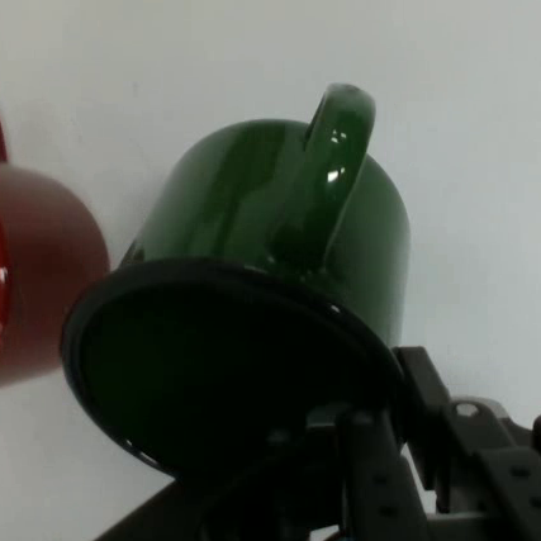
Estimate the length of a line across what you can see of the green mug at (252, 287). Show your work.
Real size ≈ 9.9 cm
Opposite edges: (65, 362), (406, 226)
Size in the image = √((406 − 65)² + (362 − 226)²) = 367 px
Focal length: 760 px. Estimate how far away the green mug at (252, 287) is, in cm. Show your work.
Distance from the camera = focal length × real size / size in the image = 760 × 9.9 / 367 = 20.5 cm
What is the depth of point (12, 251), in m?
0.22
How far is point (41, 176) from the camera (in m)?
0.29
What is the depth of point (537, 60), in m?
0.27
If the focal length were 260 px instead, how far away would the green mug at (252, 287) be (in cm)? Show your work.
Distance from the camera = focal length × real size / size in the image = 260 × 9.9 / 367 = 7.0 cm
